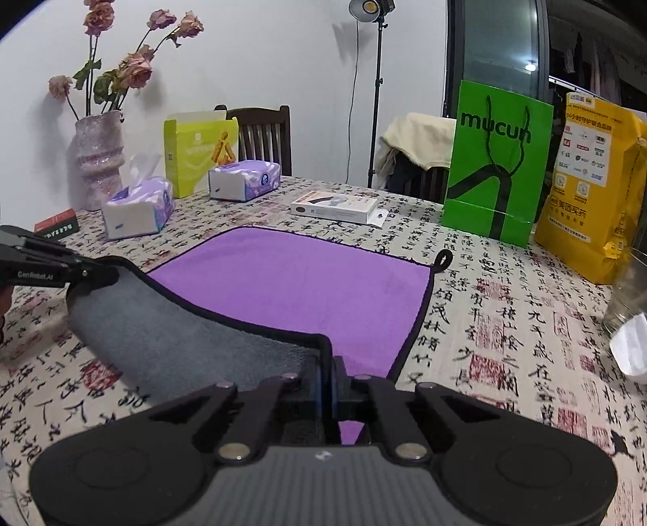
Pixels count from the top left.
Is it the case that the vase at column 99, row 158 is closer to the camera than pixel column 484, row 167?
No
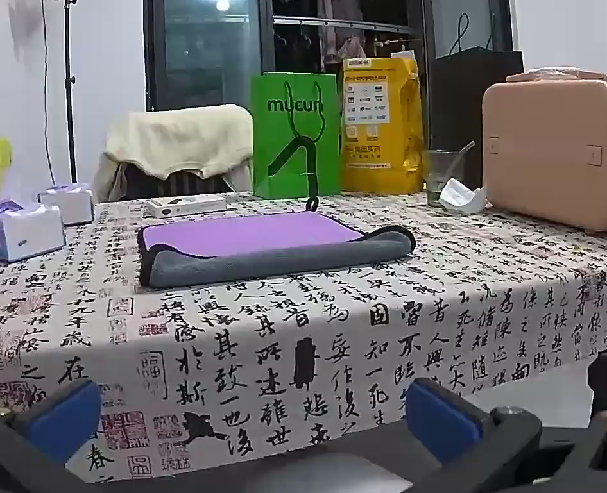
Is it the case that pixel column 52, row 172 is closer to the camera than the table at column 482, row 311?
No
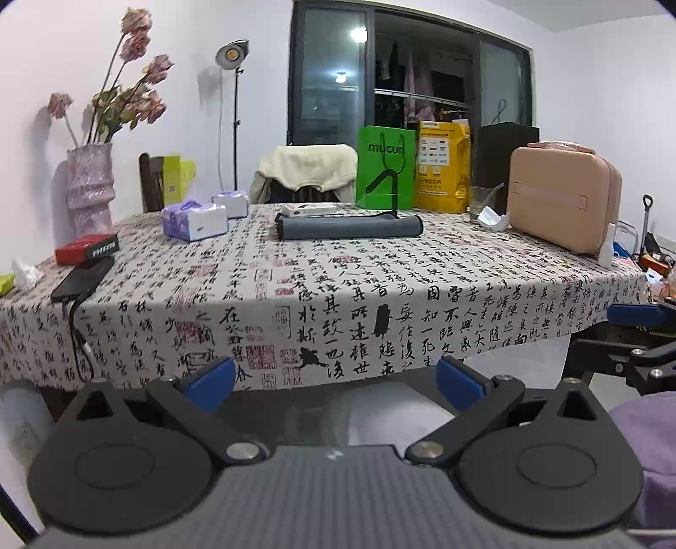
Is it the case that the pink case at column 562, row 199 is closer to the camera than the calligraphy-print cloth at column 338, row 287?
No
